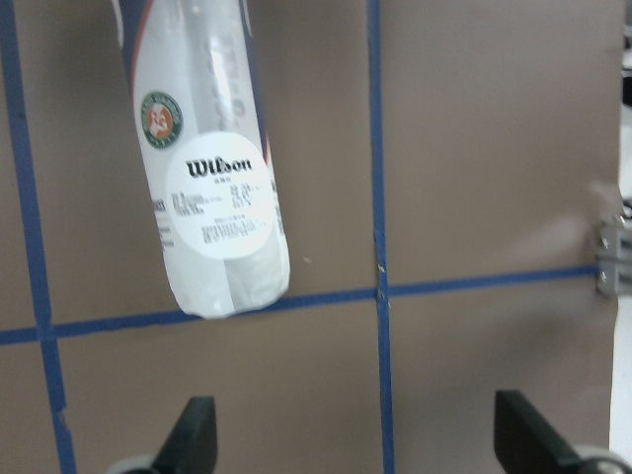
The camera depth at pixel (575,134) is 0.391 meters.
Pixel (449,93) appears at a camera distance of 0.356 meters.
Pixel (598,19) appears at a camera distance of 0.384 meters.
The camera is separated from pixel (180,120) by 0.239 meters.
Between pixel (544,141) and pixel (162,311), the one lying at greater depth is pixel (544,141).
From the viewpoint of this photo, pixel (409,69) is 0.345 meters away.
